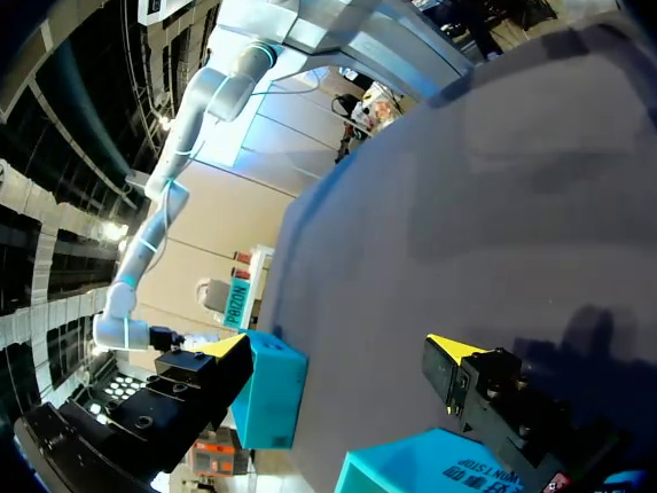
So how far away from us is point (341, 214) in this picture, in cm? Roughly is fine. Spell it out.
Sixty-eight centimetres

As seen in the photo, which lies farther from the camera: point (266, 250) or point (299, 138)?
Point (299, 138)

depth of point (474, 143)
(in cm) Roughly is fine. Spell it out.
Thirty-two centimetres

